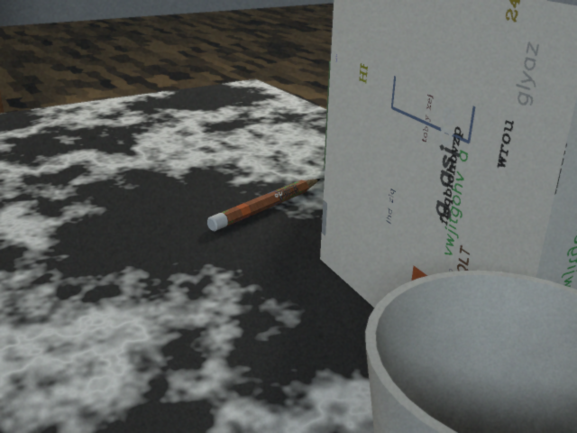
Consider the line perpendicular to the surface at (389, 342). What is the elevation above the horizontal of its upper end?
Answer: 9°
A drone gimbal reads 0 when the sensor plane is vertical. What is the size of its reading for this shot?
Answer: 26°
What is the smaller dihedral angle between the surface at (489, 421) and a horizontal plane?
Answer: 81°
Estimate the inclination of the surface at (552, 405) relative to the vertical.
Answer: 9°
